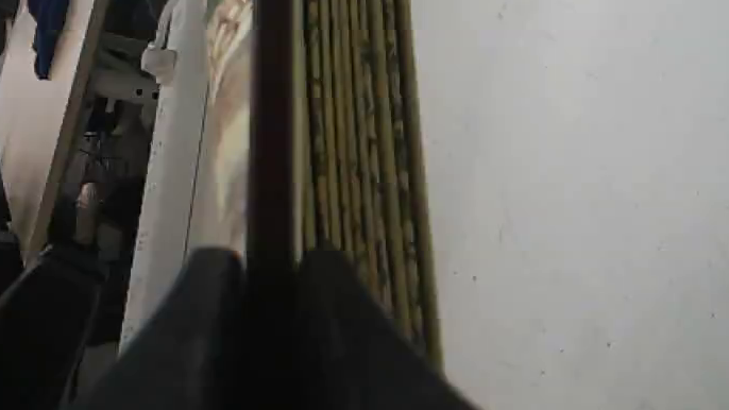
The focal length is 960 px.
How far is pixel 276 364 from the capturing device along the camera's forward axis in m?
0.102

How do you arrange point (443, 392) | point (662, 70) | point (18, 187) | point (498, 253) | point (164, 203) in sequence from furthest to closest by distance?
point (18, 187)
point (164, 203)
point (498, 253)
point (662, 70)
point (443, 392)

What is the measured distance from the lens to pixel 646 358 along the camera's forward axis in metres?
0.354

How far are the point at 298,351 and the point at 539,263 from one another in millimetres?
328

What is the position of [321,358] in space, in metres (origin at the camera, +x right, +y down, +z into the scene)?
(-0.004, 0.014, 0.089)

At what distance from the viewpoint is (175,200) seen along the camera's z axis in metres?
0.808

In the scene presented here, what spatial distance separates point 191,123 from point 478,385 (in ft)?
1.485

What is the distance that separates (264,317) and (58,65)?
1776 mm

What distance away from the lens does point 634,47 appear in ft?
1.239

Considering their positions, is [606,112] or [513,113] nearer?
[606,112]

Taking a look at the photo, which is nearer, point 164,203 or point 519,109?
point 519,109

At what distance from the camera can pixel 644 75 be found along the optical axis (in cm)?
37.1

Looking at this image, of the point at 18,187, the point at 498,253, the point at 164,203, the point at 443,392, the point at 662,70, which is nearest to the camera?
the point at 443,392

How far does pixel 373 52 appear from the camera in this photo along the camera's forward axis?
0.140 metres

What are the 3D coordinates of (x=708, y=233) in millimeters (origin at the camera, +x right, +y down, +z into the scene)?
(113, 8, 336)

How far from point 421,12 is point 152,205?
1.240 feet

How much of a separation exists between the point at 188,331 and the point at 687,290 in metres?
0.279

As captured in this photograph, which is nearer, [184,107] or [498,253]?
[498,253]

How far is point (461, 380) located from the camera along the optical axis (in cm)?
44.8

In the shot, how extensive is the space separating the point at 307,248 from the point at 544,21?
0.334 m

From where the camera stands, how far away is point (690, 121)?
349mm

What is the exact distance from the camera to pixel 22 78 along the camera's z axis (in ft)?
7.289

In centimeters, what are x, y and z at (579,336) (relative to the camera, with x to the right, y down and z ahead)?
(8.1, 4.9, 38.5)
